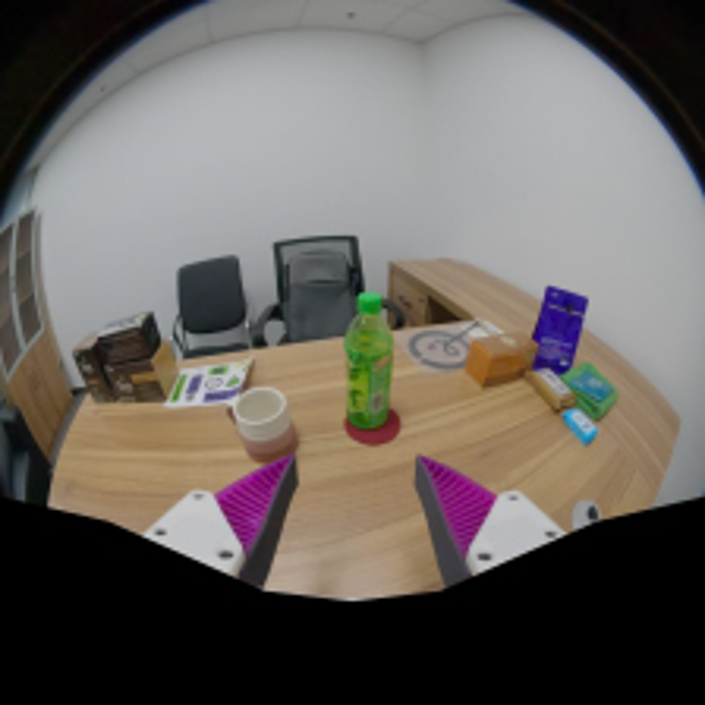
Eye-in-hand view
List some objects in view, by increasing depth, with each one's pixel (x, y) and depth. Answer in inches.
green plastic bottle: [369, 341], 13.3 in
dark brown box: [133, 338], 14.9 in
white and pink mug: [262, 417], 15.2 in
red round coaster: [391, 426], 16.2 in
dark brown box: [152, 379], 16.6 in
brown snack package: [546, 382], 17.2 in
brown snack package: [498, 357], 17.7 in
purple pouch: [561, 316], 18.1 in
white and purple booklet: [203, 385], 19.7 in
wooden cabinet: [420, 306], 45.1 in
black office chair: [319, 278], 45.8 in
black office chair: [212, 297], 50.2 in

